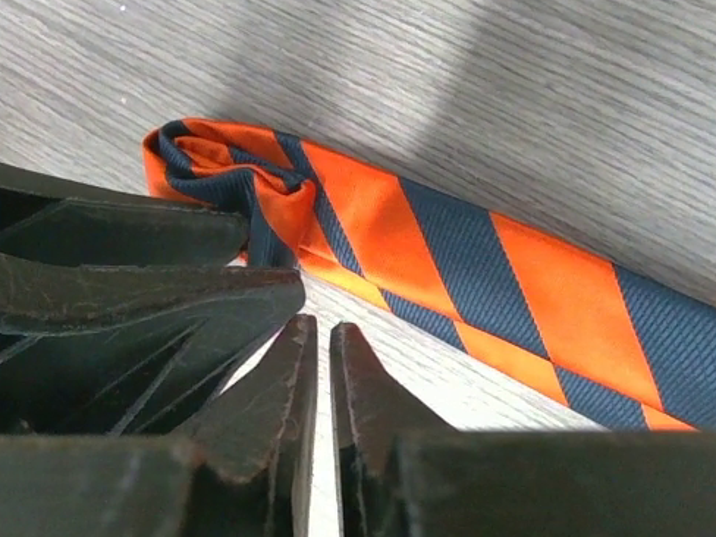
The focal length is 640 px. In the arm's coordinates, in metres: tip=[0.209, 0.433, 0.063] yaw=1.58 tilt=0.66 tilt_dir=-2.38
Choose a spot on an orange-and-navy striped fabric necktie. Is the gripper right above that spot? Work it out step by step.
Orange-and-navy striped fabric necktie: at (646, 358)
Where the gripper would land: (386, 271)
Offset right in the picture ≈ 0.069 m
Offset up in the picture ≈ -0.010 m
Picture right, in the arm's axes = (cos(yaw), sin(yaw)) = (cos(1.58), sin(1.58)) = (-0.009, 1.000)
Picture up, in the arm's axes = (-sin(yaw), cos(yaw)) = (-1.000, -0.009)
Move = offset right × picture right + offset up × picture up = 0.069 × (-0.009, 1.000) + (-0.010) × (-1.000, -0.009) = (0.009, 0.069) m
New position = tip + move = (0.209, 0.433) + (0.009, 0.069) = (0.218, 0.502) m
Length of the move = √(0.009² + 0.069²) = 0.070 m
Lined up (within 0.02 m)? 0.070 ≥ 0.02, so no
